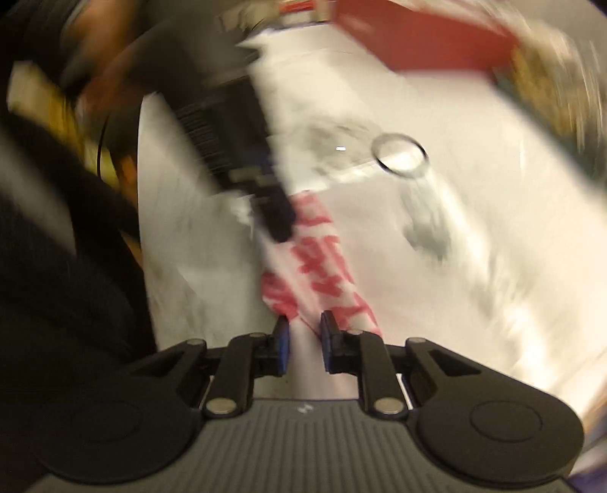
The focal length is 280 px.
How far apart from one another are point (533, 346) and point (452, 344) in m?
0.078

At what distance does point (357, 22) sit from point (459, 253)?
1.269ft

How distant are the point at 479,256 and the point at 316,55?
0.349 metres

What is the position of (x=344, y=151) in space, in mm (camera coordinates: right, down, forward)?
(33, -99, 238)

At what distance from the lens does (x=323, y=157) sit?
9.23 inches

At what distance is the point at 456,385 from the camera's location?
58 millimetres

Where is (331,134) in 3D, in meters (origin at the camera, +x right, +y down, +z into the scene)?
(0.023, -0.121, 0.248)

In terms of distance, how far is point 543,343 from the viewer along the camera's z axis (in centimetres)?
15.8

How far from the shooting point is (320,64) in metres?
0.316

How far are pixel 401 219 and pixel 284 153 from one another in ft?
0.383

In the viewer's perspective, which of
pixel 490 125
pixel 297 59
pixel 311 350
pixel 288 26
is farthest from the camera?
pixel 288 26

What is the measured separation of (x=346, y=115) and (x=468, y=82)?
0.234 m

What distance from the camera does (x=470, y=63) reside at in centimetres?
30.3

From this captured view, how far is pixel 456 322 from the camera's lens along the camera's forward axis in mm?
171

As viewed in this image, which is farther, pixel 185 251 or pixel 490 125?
pixel 490 125

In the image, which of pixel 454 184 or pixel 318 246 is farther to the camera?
pixel 454 184

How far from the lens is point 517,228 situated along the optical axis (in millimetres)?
200

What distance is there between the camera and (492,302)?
0.175 metres

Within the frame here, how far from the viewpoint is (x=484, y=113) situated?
271mm

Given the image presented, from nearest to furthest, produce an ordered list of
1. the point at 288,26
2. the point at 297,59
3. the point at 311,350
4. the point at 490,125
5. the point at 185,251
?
the point at 311,350
the point at 185,251
the point at 490,125
the point at 297,59
the point at 288,26

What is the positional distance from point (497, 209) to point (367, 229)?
12.8cm

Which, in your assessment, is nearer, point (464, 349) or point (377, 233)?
point (464, 349)

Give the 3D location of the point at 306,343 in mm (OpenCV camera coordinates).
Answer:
(0, 48, 162)
